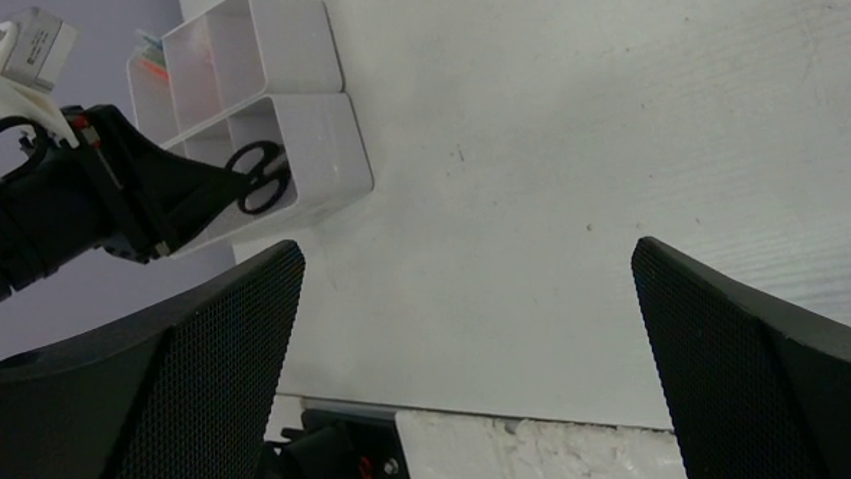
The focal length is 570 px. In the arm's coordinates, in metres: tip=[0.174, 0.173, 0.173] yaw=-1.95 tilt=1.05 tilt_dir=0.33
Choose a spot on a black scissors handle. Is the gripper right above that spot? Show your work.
Black scissors handle: at (270, 170)
Spot straight below the gripper: (742, 177)
Offset right in the picture ≈ -0.334 m
Offset up in the picture ≈ -0.026 m
Picture right, in the arm's axes = (cos(yaw), sin(yaw)) = (cos(-1.95), sin(-1.95)) = (-0.370, -0.929)
Picture up, in the arm's axes = (-sin(yaw), cos(yaw)) = (0.929, -0.370)
Move = offset right × picture right + offset up × picture up = -0.334 × (-0.370, -0.929) + (-0.026) × (0.929, -0.370) = (0.099, 0.320) m
New position = tip + move = (0.174, 0.173) + (0.099, 0.320) = (0.273, 0.493) m
Length of the move = √(0.099² + 0.320²) = 0.335 m
Lined up (within 0.02 m)? 0.335 ≥ 0.02, so no
